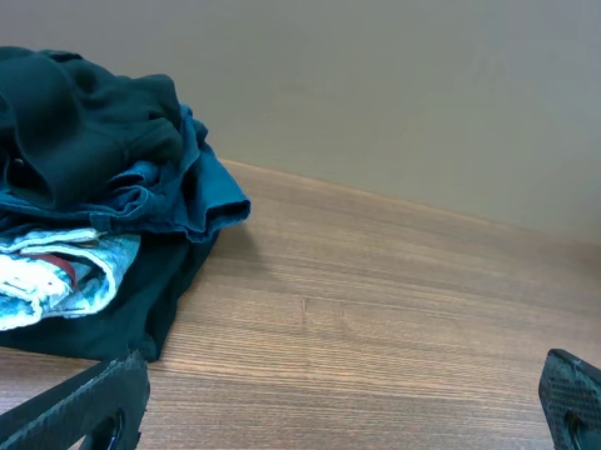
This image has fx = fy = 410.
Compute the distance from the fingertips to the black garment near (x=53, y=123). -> 25.6 cm.
